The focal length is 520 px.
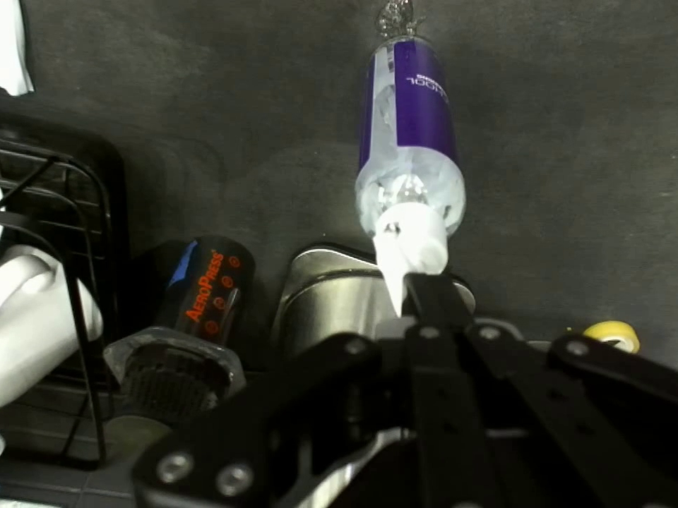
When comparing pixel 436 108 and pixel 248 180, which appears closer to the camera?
pixel 436 108

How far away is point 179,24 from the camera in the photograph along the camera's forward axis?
322 mm

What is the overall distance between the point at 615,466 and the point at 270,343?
46.2 centimetres

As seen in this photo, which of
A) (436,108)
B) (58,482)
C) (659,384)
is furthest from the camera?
(58,482)

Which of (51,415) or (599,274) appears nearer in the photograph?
(599,274)

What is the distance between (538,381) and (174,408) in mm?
322

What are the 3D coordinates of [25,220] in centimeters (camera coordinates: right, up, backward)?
(-17.1, 1.8, -28.3)

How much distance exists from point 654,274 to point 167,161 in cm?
39.4

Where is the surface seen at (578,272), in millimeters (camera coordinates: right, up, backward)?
(196, -15, -425)

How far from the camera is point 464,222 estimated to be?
40.3cm

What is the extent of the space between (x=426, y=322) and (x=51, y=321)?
0.315 m

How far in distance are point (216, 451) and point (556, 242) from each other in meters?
0.375

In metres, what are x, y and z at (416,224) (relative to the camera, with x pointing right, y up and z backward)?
(0.029, 0.011, -0.191)

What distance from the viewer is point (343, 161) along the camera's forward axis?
0.377 m

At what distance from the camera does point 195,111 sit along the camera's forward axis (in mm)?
362

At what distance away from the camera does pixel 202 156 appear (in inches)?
15.24

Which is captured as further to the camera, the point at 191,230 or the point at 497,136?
the point at 191,230

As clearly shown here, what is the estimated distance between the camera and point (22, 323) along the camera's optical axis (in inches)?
13.53

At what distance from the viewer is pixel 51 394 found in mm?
528

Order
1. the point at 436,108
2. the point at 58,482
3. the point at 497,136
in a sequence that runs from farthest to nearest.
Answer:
the point at 58,482 > the point at 497,136 > the point at 436,108

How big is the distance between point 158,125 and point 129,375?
176 mm

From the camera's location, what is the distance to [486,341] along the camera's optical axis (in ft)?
0.406

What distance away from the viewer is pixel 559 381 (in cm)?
10.0
